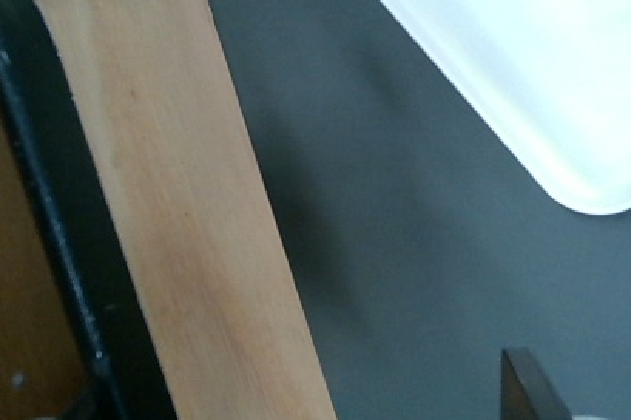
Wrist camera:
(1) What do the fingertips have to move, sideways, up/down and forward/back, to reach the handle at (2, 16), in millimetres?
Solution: 56 millimetres left / 84 millimetres up / 35 millimetres back.
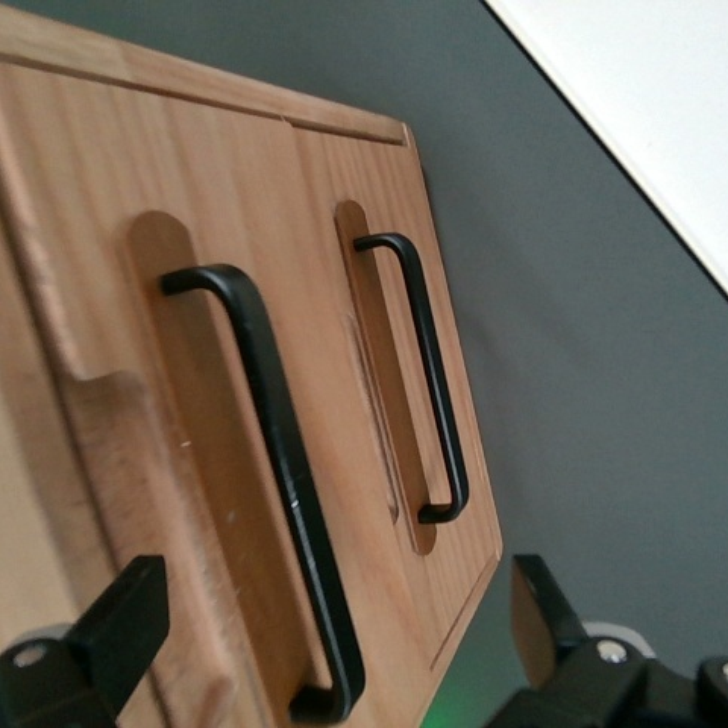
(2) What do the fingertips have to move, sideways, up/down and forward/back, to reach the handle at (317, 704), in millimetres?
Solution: 10 millimetres left / 78 millimetres down / 48 millimetres forward.
